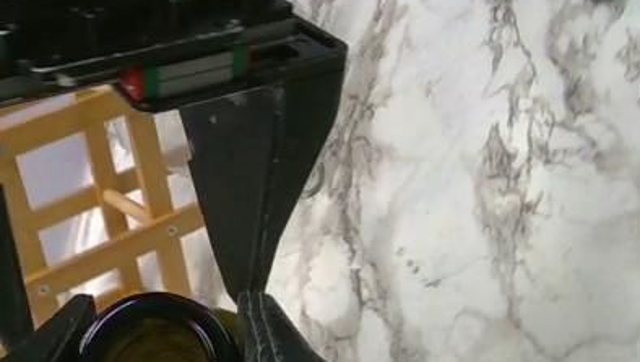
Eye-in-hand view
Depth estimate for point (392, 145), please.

About 52.9 cm.

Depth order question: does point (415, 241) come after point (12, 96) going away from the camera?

yep

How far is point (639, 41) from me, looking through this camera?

Estimated at 44.0 cm.

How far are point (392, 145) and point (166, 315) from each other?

Roughly 41.6 cm.

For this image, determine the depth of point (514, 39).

About 49.8 cm.

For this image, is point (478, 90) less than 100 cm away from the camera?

yep

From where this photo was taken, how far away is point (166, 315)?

Estimated at 12.3 cm.

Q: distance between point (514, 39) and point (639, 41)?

Close to 8.0 cm.

